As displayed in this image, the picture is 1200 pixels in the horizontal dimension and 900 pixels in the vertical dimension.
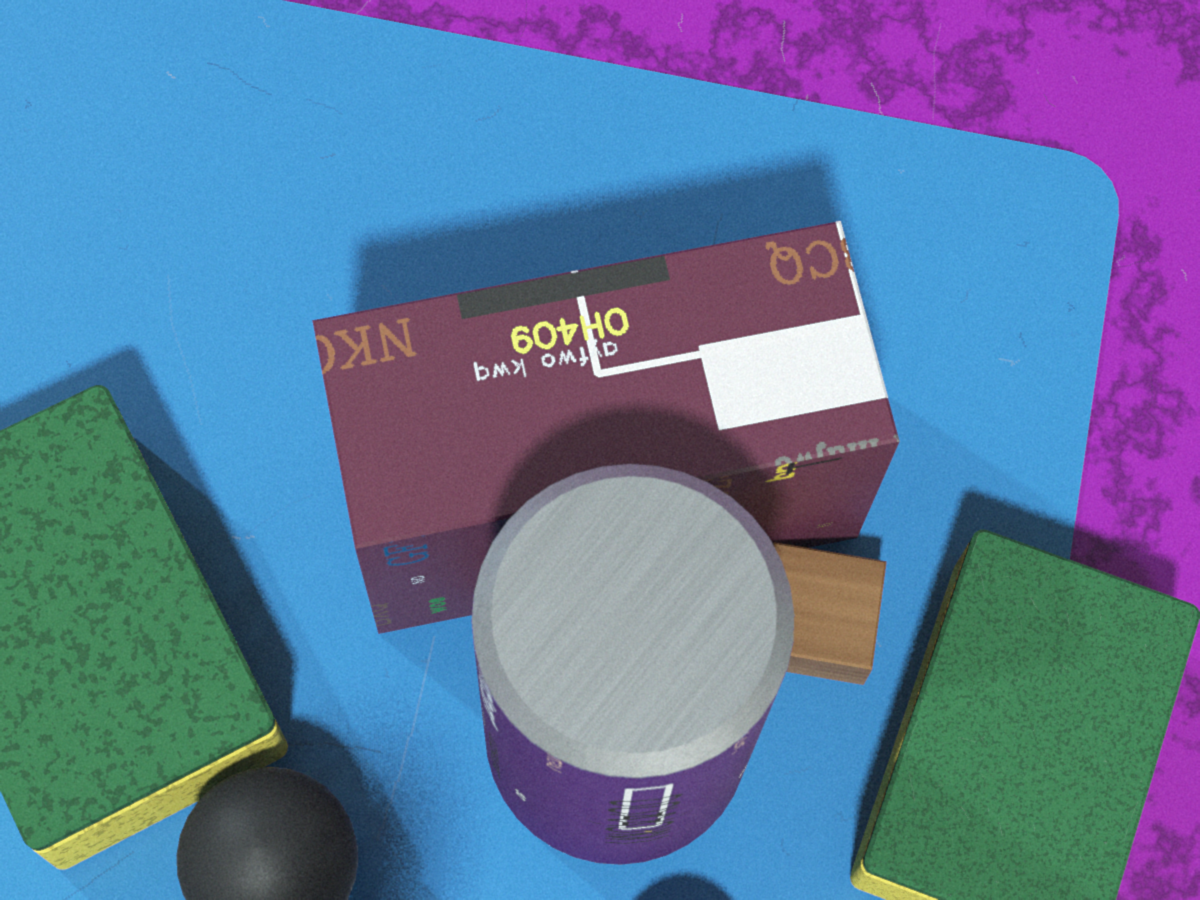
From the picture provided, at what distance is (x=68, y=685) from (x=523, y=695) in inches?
5.54

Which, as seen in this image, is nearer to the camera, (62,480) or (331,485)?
(62,480)

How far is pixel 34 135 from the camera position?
63.9 centimetres

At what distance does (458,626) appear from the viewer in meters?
0.60

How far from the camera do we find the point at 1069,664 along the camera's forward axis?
566mm

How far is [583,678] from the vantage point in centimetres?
46.9

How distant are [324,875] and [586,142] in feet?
0.71

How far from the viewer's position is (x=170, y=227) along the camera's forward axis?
631mm

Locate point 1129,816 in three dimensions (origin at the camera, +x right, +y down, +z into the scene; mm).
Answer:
(126, 87, 554)

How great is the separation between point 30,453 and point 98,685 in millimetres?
62

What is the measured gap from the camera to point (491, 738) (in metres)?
0.53

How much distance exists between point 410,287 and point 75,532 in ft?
0.38

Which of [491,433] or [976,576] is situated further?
[976,576]

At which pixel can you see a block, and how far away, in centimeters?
[833,612], 58.2 centimeters

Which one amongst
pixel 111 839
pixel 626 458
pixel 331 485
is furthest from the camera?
pixel 331 485

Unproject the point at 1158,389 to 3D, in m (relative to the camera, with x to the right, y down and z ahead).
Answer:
(0.149, -0.016, 0.624)

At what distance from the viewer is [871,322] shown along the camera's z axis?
627 millimetres

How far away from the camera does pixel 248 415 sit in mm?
614
